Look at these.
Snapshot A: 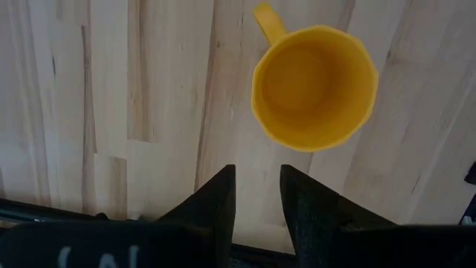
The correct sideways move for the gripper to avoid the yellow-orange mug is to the left.
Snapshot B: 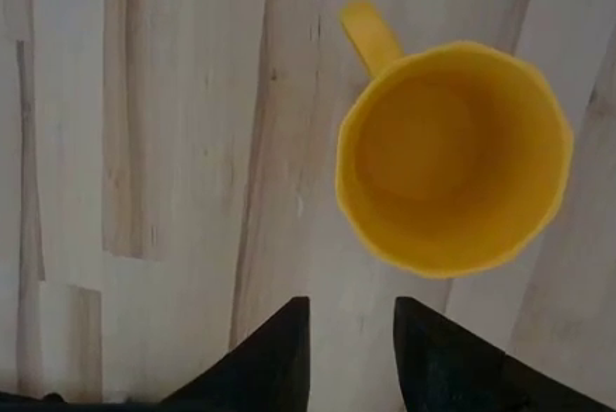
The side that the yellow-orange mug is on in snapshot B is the right.
